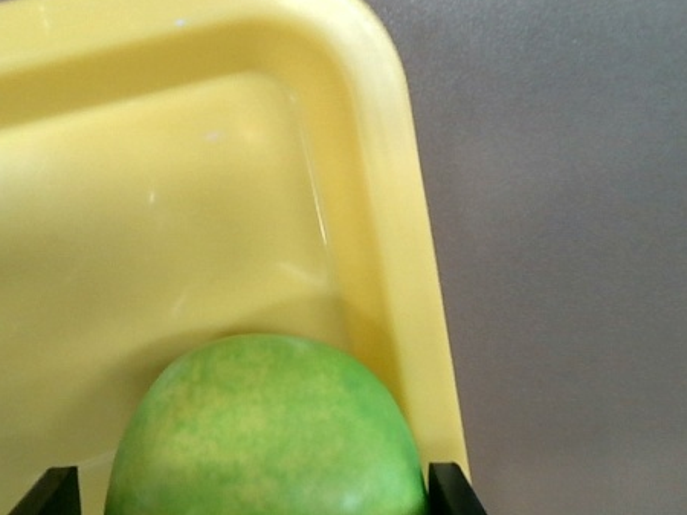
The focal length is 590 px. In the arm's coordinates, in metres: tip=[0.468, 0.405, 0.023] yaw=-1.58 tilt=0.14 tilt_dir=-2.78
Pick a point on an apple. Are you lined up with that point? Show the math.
Apple: pixel (267, 488)
Going straight down, the gripper lands at: (254, 475)
Gap right in the image ≈ 0.004 m
Gap up in the image ≈ 0.025 m (measured in the arm's xy plane; from this camera angle, the point appears below the landing spot)
Image right, in the arm's axes = (cos(yaw), sin(yaw)) = (cos(-1.58), sin(-1.58)) = (-0.009, -1.000)
Image up, in the arm's axes = (-sin(yaw), cos(yaw)) = (1.000, -0.009)
Move = gap right × image right + gap up × image up = 0.004 × (-0.009, -1.000) + 0.025 × (1.000, -0.009) = (0.025, -0.004) m
Target = tip + move = (0.468, 0.405) + (0.025, -0.004) = (0.493, 0.401) m
Distance to move = √(0.025² + (-0.004)²) = 0.025 m
Lined up (within 0.02 m)? 0.025 ≥ 0.02, so no
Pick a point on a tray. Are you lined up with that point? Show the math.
Tray: pixel (70, 185)
Going straight down, the gripper lands at: (254, 475)
Gap right in the image ≈ -0.048 m
Gap up in the image ≈ 0.080 m
Image right, in the arm's axes = (cos(yaw), sin(yaw)) = (cos(-1.58), sin(-1.58)) = (-0.009, -1.000)
Image up, in the arm's axes = (-sin(yaw), cos(yaw)) = (1.000, -0.009)
Move = gap right × image right + gap up × image up = -0.048 × (-0.009, -1.000) + 0.080 × (1.000, -0.009) = (0.080, 0.047) m
Target = tip + move = (0.468, 0.405) + (0.080, 0.047) = (0.548, 0.452) m
Distance to move = √(0.080² + 0.047²) = 0.093 m
Lined up (within 0.02 m)? 0.093 ≥ 0.02, so no
